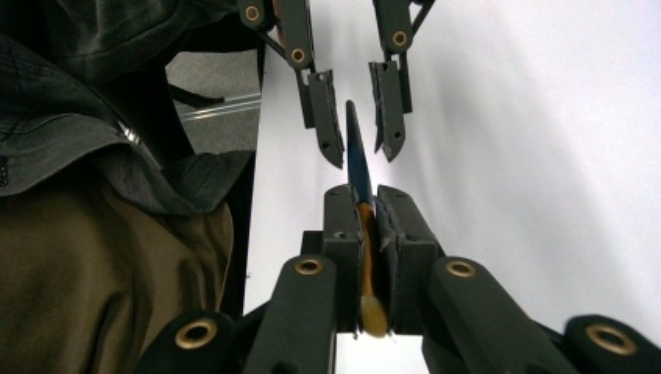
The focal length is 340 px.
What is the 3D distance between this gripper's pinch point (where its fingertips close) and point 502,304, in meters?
0.058

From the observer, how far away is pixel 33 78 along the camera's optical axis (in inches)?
10.23

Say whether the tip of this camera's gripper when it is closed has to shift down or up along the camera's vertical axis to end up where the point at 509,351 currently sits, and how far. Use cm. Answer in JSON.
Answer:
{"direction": "down", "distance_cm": 1.6}

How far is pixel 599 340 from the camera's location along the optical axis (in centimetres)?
5.5

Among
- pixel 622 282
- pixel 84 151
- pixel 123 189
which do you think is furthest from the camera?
pixel 123 189

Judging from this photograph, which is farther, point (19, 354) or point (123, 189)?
point (123, 189)

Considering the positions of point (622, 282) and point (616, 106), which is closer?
point (622, 282)

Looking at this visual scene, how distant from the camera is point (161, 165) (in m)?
0.482

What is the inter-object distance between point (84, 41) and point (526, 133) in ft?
1.115

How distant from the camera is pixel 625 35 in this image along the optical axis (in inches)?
10.05

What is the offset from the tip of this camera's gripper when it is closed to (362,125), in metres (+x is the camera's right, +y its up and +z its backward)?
(0.017, 0.057, -0.150)

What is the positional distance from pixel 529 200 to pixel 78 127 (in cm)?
33.7

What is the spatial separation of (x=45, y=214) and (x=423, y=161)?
0.942 feet

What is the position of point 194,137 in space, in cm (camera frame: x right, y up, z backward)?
(-46.5, 17.4, -116.2)

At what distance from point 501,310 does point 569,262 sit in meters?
0.160

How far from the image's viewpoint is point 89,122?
0.276 metres

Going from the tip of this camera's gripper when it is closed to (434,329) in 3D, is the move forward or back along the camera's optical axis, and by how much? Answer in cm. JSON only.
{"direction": "back", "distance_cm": 4.0}

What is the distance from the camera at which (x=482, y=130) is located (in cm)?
23.8

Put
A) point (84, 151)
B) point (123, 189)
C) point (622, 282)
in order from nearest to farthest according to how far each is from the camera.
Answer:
1. point (622, 282)
2. point (84, 151)
3. point (123, 189)

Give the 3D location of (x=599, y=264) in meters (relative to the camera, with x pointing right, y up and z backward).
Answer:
(0.144, -0.040, -0.178)

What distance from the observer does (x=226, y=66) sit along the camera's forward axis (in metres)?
1.340

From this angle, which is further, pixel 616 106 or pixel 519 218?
pixel 616 106

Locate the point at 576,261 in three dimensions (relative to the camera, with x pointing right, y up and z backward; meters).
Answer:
(0.134, -0.039, -0.182)

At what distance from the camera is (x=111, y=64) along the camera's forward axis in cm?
27.9

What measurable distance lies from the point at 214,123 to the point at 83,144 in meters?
0.959

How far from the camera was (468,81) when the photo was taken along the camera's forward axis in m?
0.264

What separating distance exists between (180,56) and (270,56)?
1328 millimetres
